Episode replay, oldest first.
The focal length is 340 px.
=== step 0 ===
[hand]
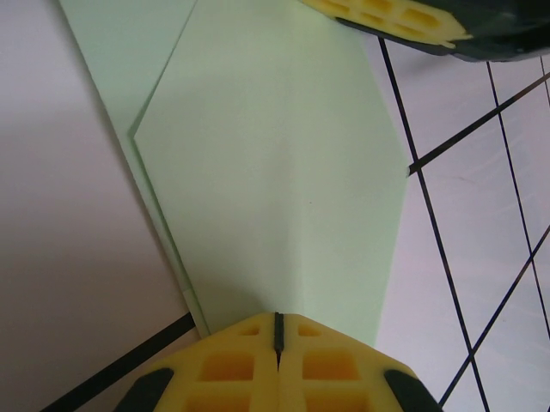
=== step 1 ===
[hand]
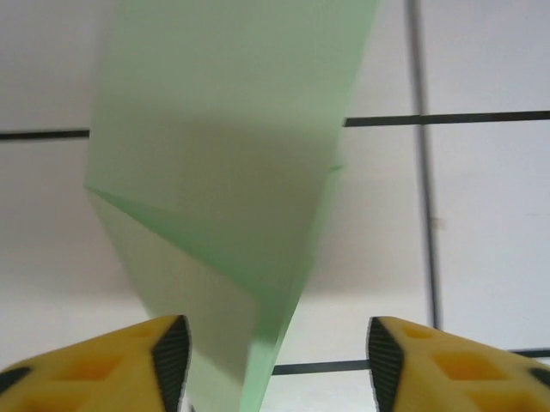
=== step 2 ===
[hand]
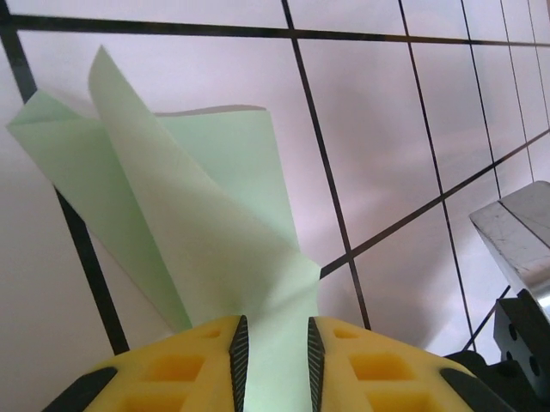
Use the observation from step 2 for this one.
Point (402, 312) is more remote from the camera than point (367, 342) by 11cm.
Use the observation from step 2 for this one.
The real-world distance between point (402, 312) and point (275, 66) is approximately 14cm.
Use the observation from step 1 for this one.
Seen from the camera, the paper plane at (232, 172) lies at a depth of 14cm.
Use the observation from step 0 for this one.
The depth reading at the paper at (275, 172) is 10cm.
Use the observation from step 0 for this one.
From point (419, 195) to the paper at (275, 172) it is 8cm.
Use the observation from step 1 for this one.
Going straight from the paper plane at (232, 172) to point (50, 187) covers 8cm.
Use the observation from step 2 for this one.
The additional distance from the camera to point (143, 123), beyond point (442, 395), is 4cm.
